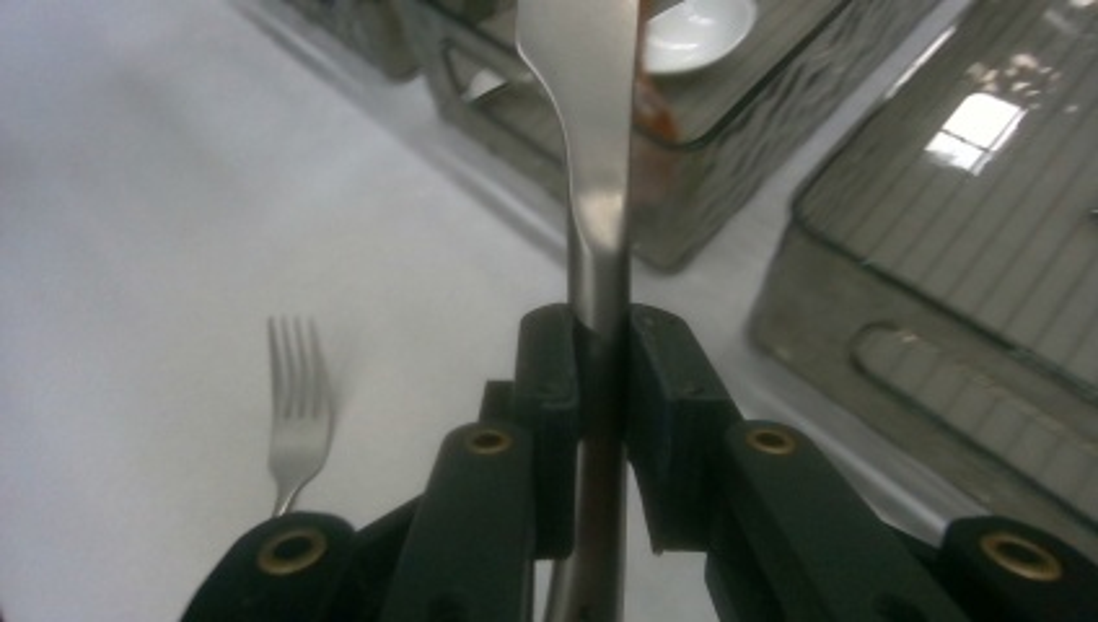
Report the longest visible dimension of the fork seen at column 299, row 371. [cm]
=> 7.1cm.
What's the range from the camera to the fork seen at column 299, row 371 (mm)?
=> 229mm.
